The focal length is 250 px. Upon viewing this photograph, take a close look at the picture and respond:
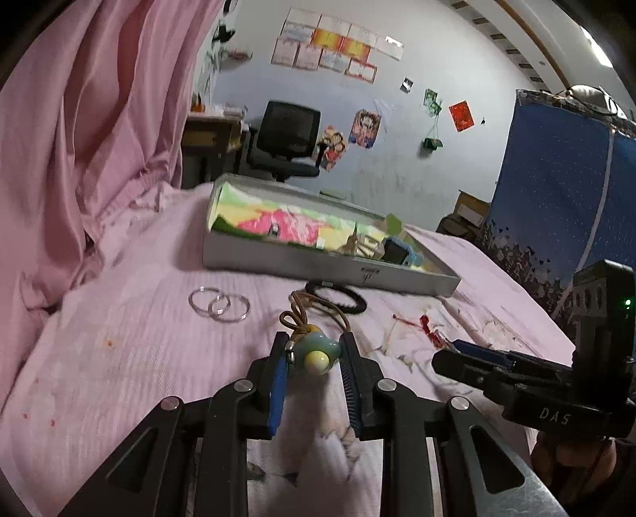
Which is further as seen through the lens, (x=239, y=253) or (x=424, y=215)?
(x=424, y=215)

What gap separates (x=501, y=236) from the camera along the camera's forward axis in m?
1.157

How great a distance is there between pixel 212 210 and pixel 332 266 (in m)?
0.154

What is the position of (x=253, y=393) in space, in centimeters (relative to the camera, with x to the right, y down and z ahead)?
(-2.0, 3.9, 7.4)

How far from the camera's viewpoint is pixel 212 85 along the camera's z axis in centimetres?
138.0

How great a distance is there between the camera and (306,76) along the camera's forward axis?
1598 mm

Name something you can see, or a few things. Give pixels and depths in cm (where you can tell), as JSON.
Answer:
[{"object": "office chair", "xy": [288, 139], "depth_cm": 171.0}, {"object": "blue patterned panel", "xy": [556, 199]}, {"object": "pink curtain", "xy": [79, 139]}]

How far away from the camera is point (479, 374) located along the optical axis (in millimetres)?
116

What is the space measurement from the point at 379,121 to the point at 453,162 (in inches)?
40.76

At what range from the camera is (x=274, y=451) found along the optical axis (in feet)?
0.273

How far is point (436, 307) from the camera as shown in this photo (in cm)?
28.3

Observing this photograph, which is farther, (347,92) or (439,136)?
(439,136)

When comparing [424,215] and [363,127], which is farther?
[424,215]

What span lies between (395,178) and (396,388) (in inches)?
100.58

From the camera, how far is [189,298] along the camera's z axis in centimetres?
15.6

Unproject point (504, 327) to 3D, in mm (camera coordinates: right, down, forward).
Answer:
(291, 77, 285)

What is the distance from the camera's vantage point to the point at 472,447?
0.044 metres

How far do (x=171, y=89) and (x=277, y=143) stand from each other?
1222 mm
